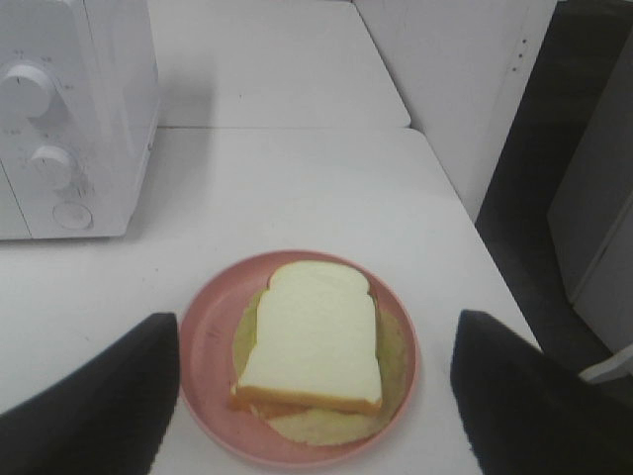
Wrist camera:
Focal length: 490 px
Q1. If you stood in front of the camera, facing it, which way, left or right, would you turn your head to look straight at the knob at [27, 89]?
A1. right

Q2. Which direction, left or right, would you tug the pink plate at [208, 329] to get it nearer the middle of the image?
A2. right

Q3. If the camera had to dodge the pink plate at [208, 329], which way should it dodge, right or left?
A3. right

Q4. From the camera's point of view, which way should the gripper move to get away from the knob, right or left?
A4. right

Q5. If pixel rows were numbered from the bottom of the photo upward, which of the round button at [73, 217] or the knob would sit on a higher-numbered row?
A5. the knob

